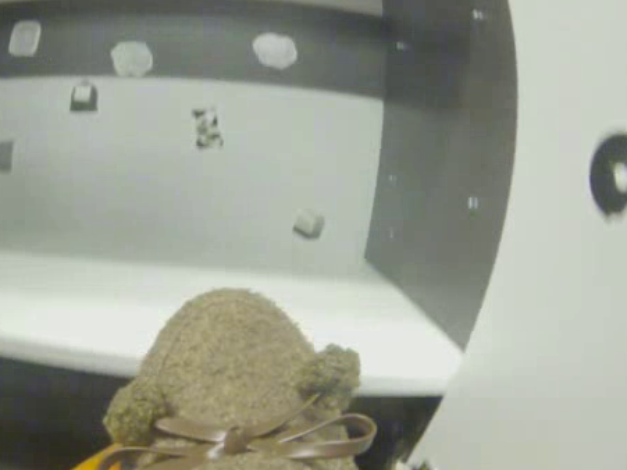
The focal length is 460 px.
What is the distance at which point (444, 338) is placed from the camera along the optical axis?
335 millimetres

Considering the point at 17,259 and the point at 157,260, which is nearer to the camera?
the point at 17,259

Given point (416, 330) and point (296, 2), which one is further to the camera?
point (296, 2)

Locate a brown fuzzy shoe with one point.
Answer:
(241, 406)

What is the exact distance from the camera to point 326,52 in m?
0.49

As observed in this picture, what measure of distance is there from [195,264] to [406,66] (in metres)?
0.33

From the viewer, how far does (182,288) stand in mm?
364

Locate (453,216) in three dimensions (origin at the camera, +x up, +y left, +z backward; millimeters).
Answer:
(18, -115, -347)

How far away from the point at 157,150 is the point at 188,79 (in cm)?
10.0

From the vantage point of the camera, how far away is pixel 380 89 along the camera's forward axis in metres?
0.51

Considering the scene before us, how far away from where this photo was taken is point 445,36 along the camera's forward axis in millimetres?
349

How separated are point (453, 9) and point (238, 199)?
0.33 metres

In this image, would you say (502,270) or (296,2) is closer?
(502,270)

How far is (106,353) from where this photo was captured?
0.775 ft

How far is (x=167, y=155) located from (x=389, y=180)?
0.25 metres

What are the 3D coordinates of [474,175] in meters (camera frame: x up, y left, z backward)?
(0.049, -0.124, -0.318)

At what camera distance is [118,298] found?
0.32 m

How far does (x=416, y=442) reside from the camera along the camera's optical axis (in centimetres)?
29.2
